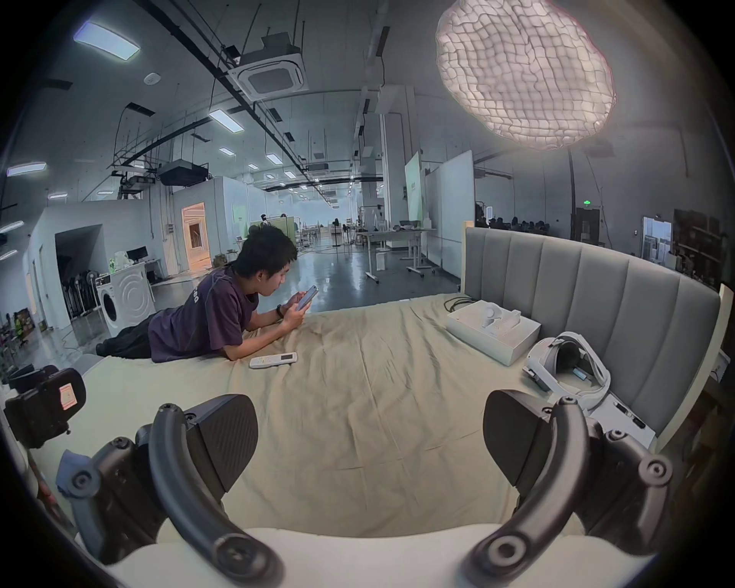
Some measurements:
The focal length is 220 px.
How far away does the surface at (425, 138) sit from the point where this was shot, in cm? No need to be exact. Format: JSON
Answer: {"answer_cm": 527}
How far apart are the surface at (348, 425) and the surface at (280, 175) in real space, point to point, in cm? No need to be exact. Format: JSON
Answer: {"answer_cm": 808}
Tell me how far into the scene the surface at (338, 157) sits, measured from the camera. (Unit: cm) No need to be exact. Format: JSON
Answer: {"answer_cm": 657}
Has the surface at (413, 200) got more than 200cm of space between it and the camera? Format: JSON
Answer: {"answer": true}
